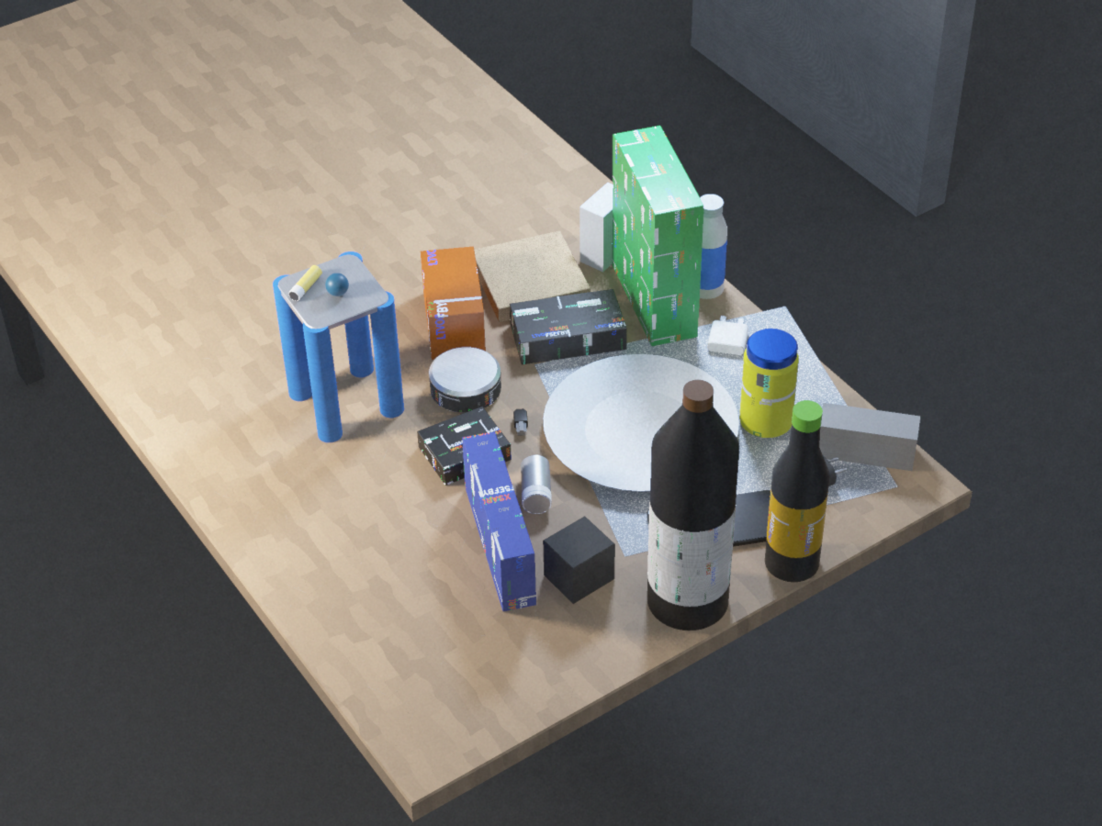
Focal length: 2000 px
Q1. Can you tell how far the box at (528,272) is from the camera?
A1. It's about 8 ft away.

Q2. Would the block at (869,436) be more than 3.9 ft from the camera in this shot? Return a boolean.
A2. true

Q3. In this image, is the jar at (769,383) over 3 ft away from the camera? Return a boolean.
A3. true

Q4. hey which is further back, the surface at (183,272) or the surface at (25,764)
A4. Looks like the surface at (25,764).

